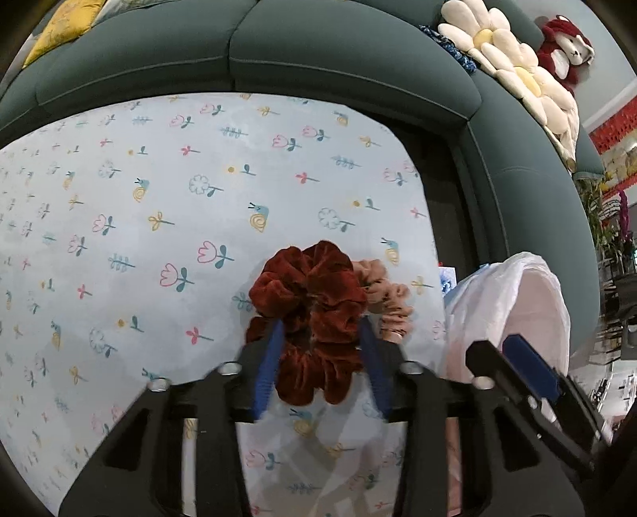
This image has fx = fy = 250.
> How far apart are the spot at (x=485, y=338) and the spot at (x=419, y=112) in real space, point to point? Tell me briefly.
Roughly 65.5 centimeters.
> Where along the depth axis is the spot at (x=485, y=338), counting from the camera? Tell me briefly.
Around 14.7 centimeters.
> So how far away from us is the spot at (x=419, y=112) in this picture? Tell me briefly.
Looks like 56.7 centimeters.
